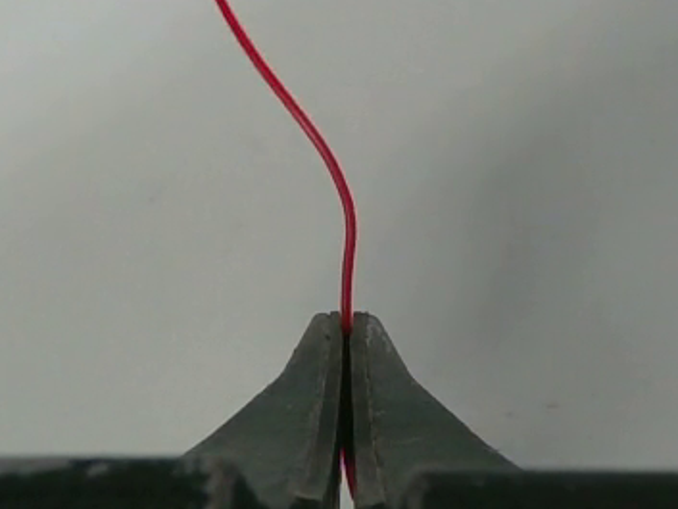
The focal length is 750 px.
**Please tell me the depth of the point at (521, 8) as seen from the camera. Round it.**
About 31 cm.

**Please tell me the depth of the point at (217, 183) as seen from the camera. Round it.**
About 32 cm.

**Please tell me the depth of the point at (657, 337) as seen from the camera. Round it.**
About 27 cm.

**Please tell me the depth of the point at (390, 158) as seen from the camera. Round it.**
About 31 cm.

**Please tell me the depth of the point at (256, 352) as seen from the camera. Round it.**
About 30 cm.

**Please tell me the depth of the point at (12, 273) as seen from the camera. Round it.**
About 32 cm.

